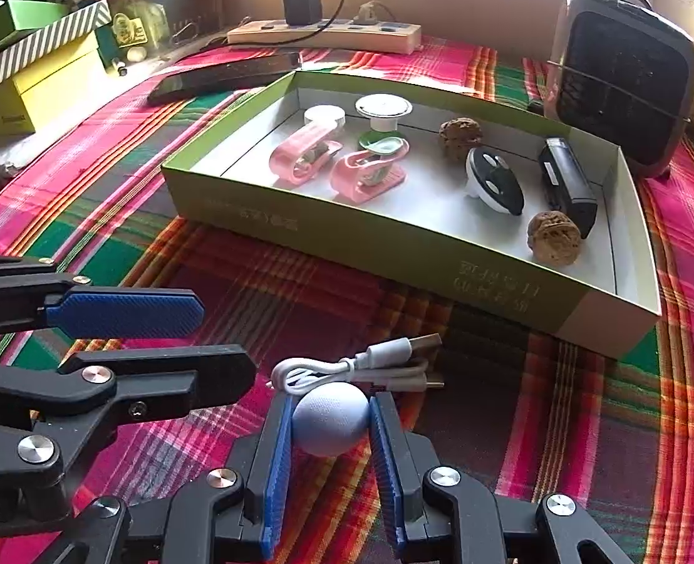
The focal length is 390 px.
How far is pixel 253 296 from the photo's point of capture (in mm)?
169

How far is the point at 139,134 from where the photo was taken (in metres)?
0.290

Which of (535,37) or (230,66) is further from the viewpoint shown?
(535,37)

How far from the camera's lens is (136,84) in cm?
40.0

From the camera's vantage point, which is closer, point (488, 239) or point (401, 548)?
point (401, 548)

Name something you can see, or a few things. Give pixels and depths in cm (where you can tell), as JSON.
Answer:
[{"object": "coiled white USB cable", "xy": [367, 365]}, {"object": "shallow green box", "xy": [393, 256], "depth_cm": 15.7}, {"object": "small pale blue-grey ball", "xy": [330, 428], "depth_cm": 10.6}]

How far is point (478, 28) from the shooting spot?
0.448 metres

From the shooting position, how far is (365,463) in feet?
0.399

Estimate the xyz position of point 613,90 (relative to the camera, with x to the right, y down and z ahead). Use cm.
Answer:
(19.2, -14.0, 20.3)

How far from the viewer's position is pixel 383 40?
38.7 cm

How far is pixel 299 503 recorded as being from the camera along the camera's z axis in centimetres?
11.2

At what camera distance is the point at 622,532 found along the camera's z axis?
9.4 centimetres

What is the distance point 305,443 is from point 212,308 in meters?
0.083

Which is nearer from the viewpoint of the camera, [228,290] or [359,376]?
[359,376]

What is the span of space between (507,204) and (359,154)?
8.2cm

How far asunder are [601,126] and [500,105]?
91 millimetres

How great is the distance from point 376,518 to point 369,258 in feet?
0.338

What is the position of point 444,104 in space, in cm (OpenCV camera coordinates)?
(6.6, -12.0, 23.5)
